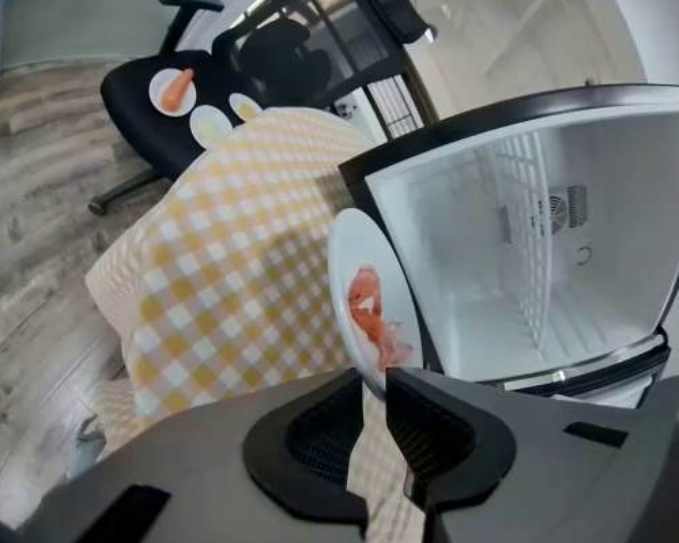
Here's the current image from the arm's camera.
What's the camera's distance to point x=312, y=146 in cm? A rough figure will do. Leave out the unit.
23
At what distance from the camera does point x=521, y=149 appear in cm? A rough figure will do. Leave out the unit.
16
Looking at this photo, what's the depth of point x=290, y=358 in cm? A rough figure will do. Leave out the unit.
14
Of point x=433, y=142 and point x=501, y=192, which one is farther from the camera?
point x=501, y=192
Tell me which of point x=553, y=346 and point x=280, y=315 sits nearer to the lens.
point x=280, y=315
